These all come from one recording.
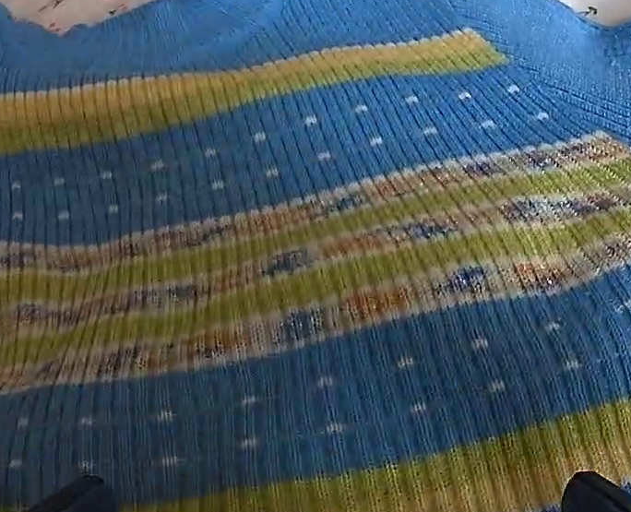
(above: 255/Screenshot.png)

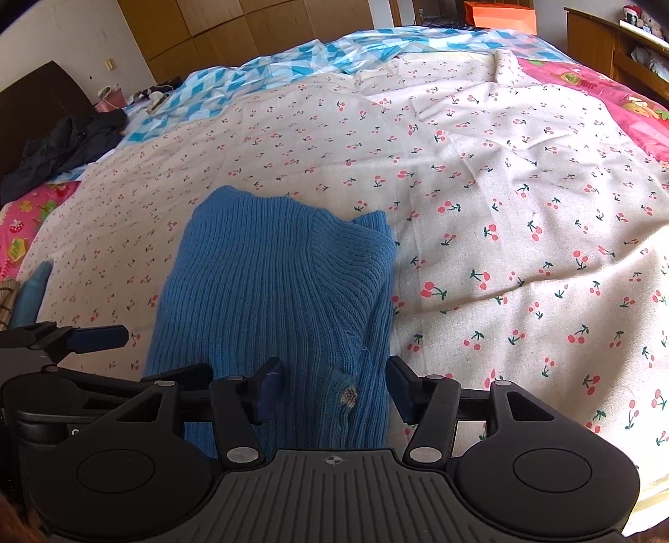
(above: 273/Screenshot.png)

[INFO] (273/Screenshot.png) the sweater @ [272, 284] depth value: 20.0 cm
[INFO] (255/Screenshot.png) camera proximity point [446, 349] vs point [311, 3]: point [446, 349]
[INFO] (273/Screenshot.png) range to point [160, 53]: 156.7 cm
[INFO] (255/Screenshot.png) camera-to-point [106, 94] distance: 24.8 cm
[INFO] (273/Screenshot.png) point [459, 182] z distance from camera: 26.0 cm
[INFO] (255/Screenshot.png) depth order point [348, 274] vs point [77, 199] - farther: point [77, 199]
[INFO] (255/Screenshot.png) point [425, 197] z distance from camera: 22.0 cm
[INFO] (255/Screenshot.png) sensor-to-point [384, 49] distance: 26.3 cm
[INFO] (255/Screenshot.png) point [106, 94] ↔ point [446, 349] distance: 15.8 cm
